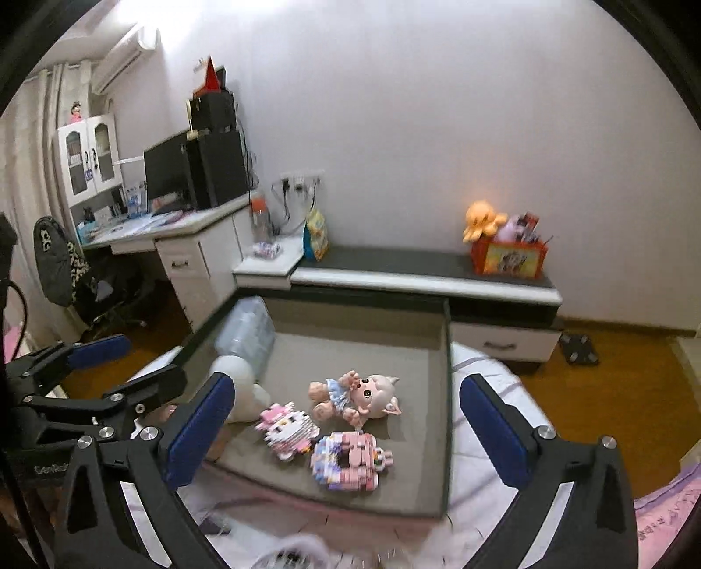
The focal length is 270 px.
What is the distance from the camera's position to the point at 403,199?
114.8 cm

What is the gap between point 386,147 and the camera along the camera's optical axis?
1035 mm

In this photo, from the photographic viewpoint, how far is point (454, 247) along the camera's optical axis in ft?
3.947

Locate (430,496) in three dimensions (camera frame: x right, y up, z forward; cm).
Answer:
(6.5, -15.0, 16.0)

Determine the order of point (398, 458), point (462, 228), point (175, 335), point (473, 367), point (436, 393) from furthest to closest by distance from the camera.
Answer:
point (175, 335), point (462, 228), point (473, 367), point (436, 393), point (398, 458)

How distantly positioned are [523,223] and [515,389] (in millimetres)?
1068

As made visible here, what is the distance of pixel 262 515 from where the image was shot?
0.156 metres

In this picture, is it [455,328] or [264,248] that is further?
[264,248]

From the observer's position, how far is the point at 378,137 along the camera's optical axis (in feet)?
3.340

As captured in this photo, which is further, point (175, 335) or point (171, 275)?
point (175, 335)

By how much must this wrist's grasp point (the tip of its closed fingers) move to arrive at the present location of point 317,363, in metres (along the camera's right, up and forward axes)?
(-0.032, -0.034, 0.168)

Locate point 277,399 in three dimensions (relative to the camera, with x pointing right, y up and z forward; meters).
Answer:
(-0.069, -0.101, 0.256)

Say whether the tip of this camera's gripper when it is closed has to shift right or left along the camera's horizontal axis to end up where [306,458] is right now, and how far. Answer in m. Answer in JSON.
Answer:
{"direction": "left", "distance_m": 0.034}

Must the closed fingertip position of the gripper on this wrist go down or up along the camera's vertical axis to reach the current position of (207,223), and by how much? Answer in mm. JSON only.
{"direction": "up", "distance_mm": 347}

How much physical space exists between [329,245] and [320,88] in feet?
2.613

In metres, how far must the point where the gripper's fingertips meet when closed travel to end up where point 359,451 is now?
0.093

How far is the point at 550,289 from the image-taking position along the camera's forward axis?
0.886m

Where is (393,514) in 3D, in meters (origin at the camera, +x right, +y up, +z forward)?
(0.029, -0.127, 0.121)

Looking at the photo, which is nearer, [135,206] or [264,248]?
[264,248]

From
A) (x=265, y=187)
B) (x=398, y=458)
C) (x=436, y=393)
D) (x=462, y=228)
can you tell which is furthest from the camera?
(x=265, y=187)

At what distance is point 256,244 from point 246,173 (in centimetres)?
37.6

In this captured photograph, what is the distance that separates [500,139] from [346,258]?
0.904 m

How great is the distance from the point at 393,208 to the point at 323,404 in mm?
1129

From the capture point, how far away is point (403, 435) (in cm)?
21.2

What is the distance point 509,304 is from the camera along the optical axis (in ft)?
3.028

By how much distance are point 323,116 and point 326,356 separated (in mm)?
1144

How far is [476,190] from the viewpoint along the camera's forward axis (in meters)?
1.027
